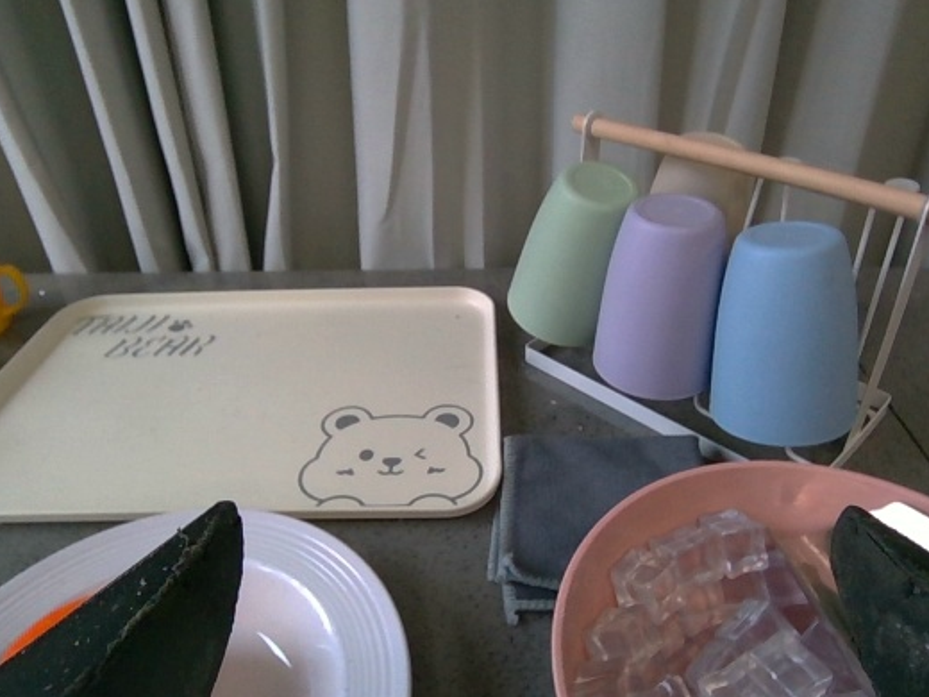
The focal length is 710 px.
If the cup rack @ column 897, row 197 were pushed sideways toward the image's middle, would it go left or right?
left
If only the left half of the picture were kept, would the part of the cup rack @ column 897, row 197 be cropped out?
yes
